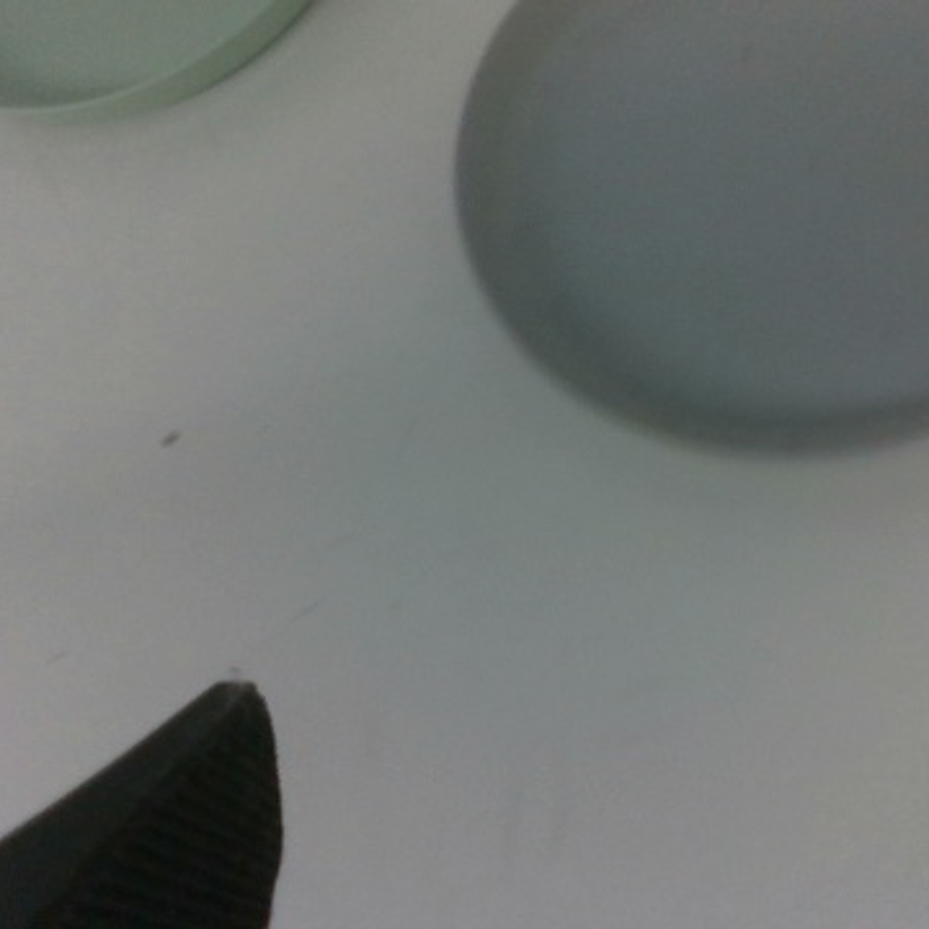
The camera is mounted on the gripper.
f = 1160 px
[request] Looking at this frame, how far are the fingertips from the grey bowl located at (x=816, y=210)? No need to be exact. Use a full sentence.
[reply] The gap between the jaw tips and the grey bowl is about 9 inches.
